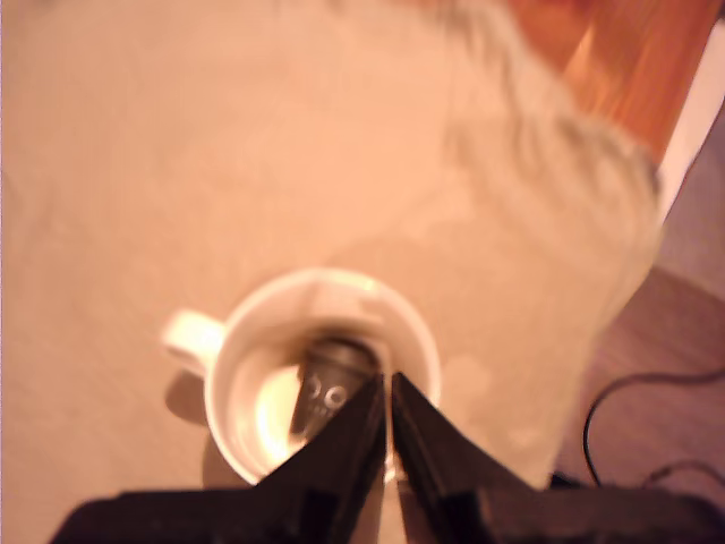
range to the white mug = 20 cm
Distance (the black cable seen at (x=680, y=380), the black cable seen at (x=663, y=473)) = 21 cm
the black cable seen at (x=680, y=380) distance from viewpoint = 117 cm
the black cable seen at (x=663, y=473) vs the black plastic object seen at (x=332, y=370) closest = the black plastic object
